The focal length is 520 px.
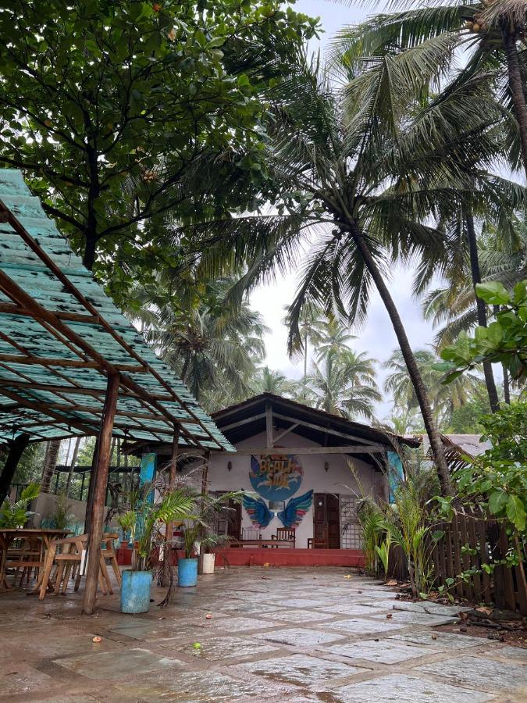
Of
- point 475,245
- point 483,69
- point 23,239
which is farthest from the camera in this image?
point 475,245

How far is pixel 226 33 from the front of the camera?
544 centimetres

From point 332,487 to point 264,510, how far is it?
6.47 ft

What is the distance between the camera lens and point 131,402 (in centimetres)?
714

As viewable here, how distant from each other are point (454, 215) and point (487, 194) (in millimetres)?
740

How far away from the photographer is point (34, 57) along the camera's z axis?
593 cm

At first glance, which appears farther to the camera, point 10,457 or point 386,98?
point 10,457

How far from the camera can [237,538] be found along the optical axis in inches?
559

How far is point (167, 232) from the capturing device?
313 inches

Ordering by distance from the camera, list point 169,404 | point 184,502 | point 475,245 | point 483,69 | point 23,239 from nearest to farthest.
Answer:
point 23,239, point 184,502, point 169,404, point 483,69, point 475,245

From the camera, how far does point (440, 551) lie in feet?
20.0

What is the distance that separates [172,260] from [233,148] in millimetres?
2002

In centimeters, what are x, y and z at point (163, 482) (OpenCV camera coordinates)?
(-111, 145, 574)

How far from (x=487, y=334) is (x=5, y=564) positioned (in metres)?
6.46

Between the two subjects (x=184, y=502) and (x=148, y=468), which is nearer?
(x=184, y=502)

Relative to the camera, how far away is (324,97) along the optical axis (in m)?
8.55

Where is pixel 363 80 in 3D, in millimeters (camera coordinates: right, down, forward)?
(1454, -3946, 7539)

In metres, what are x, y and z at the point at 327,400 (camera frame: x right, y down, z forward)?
(3.39, 2.58, 27.42)

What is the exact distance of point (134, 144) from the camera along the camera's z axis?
6.07 meters

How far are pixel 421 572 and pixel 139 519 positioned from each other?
3403mm

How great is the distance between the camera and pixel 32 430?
29.9ft

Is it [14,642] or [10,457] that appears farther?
[10,457]

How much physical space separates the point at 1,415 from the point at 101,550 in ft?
11.7
